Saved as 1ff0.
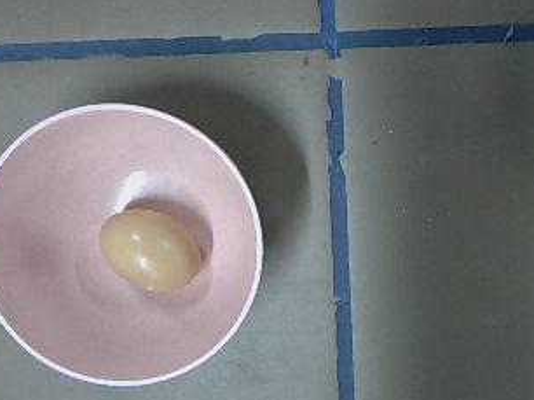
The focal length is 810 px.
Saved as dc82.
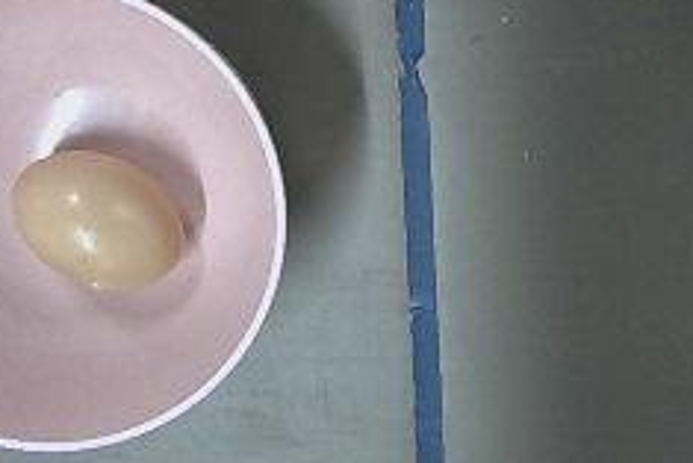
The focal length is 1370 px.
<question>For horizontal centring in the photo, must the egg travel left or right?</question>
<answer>right</answer>
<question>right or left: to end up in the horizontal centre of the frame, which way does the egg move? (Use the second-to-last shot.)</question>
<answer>right</answer>
